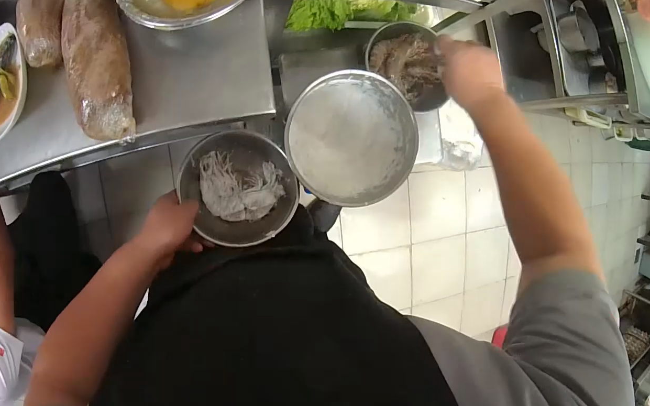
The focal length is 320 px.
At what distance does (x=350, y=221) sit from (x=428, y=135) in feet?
2.171

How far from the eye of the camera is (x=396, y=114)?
1.657 ft

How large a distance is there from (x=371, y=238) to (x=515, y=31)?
1163 mm

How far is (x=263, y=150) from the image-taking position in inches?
19.75

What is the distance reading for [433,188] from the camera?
4.315ft

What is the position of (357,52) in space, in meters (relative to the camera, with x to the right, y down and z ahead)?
(0.063, -0.289, 0.567)

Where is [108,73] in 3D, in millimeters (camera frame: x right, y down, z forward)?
(-198, -127, 232)

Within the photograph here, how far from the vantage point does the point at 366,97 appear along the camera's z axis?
0.543m

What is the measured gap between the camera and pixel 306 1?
0.432 m

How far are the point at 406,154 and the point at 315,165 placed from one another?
16.1cm

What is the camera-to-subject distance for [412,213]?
1291mm

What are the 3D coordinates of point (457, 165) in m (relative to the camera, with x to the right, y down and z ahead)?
(0.386, -0.117, 0.884)

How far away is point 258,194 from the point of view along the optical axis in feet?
1.536

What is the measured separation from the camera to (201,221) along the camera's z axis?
46.9cm

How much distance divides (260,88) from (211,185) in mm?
201

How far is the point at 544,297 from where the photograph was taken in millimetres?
224
